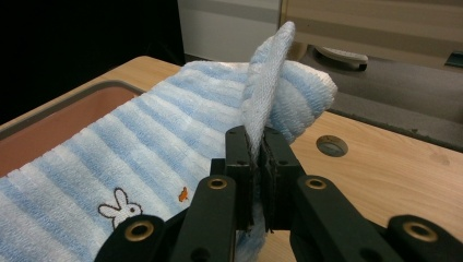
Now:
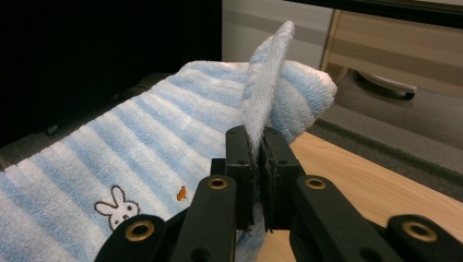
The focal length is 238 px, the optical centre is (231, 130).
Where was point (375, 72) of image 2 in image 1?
[326, 45]
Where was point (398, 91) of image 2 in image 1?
[352, 63]
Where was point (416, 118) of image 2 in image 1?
[369, 86]
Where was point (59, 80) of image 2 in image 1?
[13, 76]
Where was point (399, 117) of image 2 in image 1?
[354, 86]
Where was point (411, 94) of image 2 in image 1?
[364, 65]
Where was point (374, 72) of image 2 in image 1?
[325, 45]
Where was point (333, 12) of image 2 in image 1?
out of view
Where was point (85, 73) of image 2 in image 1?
[42, 68]
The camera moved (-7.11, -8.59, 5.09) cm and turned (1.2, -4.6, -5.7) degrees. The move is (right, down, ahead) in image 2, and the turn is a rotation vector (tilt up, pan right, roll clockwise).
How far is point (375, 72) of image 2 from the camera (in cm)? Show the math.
In image 1: (326, 45)
Lens distortion: small
With the camera's turn undone = (326, 45) rotated by (-1.2, 4.6, 5.7) degrees = (356, 59)
Shift in x = 356 − 375 = -19 px
Pixels from centre = 356 − 231 = 125 px
Depth = (focal length × move right − pixels from centre × move ahead) / shift = (238 × (-7.11) − 125 × 5.09) / (-19) = (-1692.18 − 636.25) / (-19) = -2328.43 / (-19) = 122.5 cm
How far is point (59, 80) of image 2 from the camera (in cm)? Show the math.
In image 1: (13, 76)
Lens distortion: small
With the camera's turn undone = (13, 76) rotated by (-1.2, 4.6, 5.7) degrees = (52, 66)
Shift in y = 66 − 80 = -14 px
Pixels from centre = 66 − 130 = -64 px
Depth = (focal length × move down − pixels from centre × move ahead) / shift = (238 × (-8.59) − (-64) × 5.09) / (-14) = (-2044.42 − (-325.76)) / (-14) = -1718.66 / (-14) = 122.8 cm
